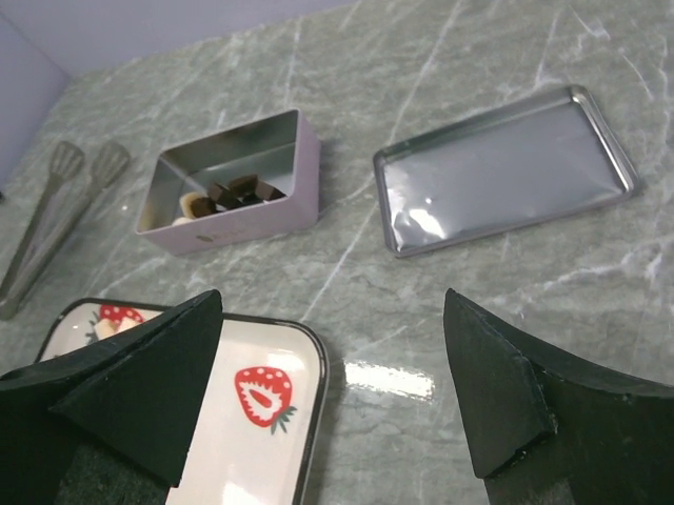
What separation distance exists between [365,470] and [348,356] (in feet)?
0.27

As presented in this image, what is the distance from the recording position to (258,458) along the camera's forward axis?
0.32 m

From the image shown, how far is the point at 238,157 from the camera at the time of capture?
485 mm

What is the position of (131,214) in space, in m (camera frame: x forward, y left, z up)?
(0.531, 0.277, 0.047)

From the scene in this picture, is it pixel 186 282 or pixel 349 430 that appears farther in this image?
pixel 186 282

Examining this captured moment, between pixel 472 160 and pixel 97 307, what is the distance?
1.390 feet

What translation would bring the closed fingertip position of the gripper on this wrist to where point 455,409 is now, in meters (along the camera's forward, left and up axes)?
(0.134, -0.081, -0.091)

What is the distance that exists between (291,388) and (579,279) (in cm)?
23.1

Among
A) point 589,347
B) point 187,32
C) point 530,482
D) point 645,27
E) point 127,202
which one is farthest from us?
point 187,32

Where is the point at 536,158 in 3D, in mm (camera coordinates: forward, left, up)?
(345, -160, 77)

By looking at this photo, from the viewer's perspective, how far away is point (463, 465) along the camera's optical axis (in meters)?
0.27

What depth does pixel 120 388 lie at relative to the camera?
3.27 inches

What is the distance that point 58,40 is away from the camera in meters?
0.76

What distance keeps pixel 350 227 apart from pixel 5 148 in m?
0.73

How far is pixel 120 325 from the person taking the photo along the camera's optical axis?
433 millimetres

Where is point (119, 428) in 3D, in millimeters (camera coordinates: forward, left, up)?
(83, 46, -36)

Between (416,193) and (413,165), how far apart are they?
0.03 m

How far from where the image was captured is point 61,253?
55.3cm

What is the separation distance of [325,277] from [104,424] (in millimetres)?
296

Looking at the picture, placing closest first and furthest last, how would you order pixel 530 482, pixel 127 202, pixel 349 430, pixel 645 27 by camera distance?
pixel 530 482 → pixel 349 430 → pixel 645 27 → pixel 127 202

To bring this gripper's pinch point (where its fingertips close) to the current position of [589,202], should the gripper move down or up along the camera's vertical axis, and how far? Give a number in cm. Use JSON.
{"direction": "up", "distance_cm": 5.5}

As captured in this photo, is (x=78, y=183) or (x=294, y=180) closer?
(x=294, y=180)

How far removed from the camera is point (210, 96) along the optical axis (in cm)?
58.6

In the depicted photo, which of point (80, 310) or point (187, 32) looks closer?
point (80, 310)

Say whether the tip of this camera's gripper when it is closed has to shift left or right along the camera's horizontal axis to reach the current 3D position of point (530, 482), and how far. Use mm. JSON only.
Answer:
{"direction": "right", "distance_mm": 41}

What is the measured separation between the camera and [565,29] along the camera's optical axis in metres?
0.40

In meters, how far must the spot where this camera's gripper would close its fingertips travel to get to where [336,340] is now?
0.20
